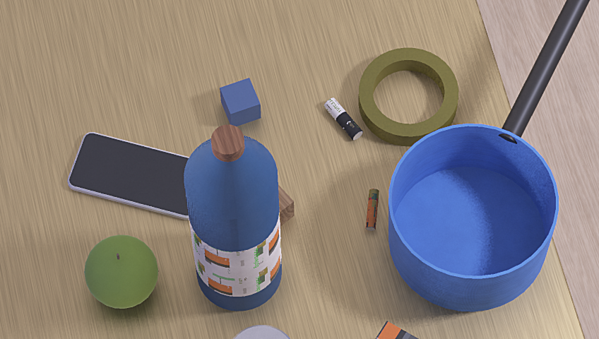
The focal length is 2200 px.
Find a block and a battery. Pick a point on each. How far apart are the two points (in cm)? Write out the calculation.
Block: at (240, 102), depth ≈ 230.7 cm
Battery: at (343, 119), depth ≈ 231.9 cm
Gap across the image ≈ 11.0 cm
Depth gap = 231.9 - 230.7 = 1.2 cm
Straight-line distance = √(gap across the image² + depth gap²) = √(11.0² + 1.2²) = 11.1 cm
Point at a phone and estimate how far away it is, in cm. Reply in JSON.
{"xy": [131, 174], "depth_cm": 230.0}
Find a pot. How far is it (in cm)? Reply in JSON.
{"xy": [479, 200], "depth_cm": 228.9}
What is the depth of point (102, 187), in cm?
229.4
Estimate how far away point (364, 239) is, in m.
2.275
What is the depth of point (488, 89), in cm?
234.8
